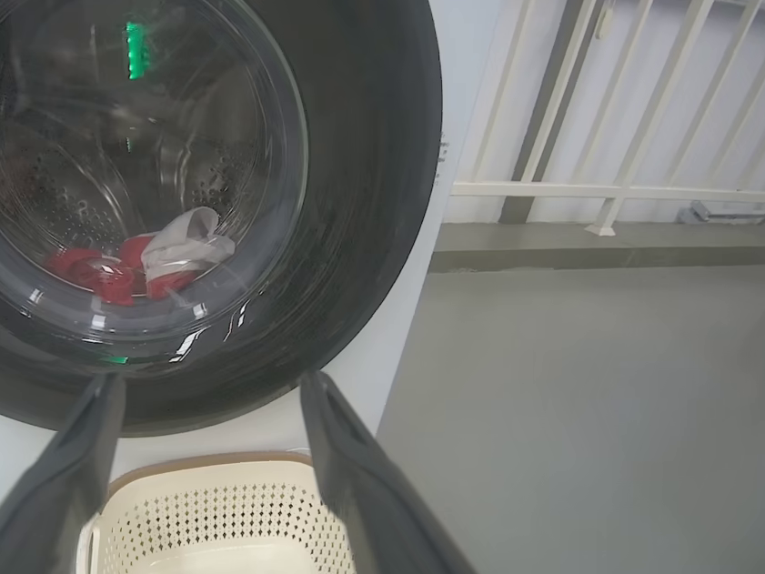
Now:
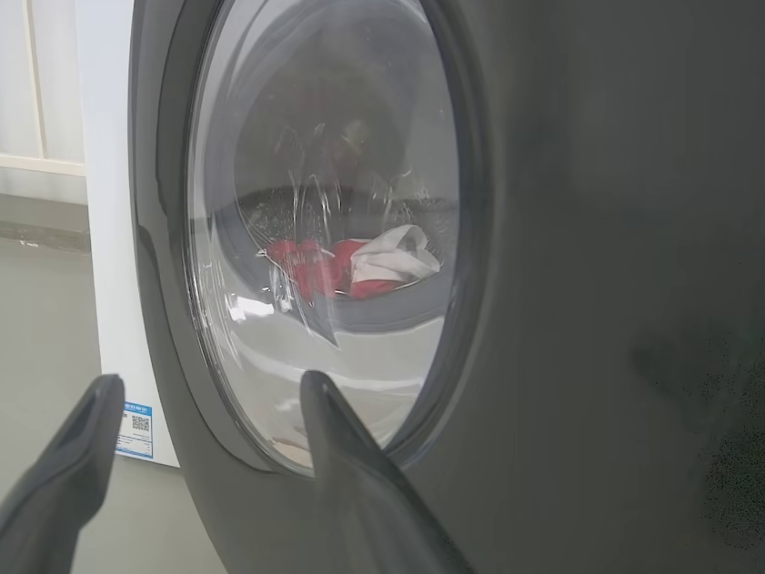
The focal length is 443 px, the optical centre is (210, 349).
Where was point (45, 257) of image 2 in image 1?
out of view
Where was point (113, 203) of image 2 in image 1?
out of view
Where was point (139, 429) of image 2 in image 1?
out of view
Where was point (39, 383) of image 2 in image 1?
out of view
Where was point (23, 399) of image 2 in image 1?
out of view
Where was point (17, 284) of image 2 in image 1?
out of view
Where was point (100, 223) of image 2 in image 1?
out of view
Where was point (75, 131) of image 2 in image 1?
out of view
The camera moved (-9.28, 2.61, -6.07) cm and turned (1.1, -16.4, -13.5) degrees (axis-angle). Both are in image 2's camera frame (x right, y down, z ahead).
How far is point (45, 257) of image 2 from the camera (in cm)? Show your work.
Same point in image 1: out of view, so can't triangulate
Estimated depth ≈ 140.3 cm
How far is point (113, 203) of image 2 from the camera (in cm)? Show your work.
Same point in image 1: out of view, so can't triangulate
Estimated depth ≈ 48.4 cm
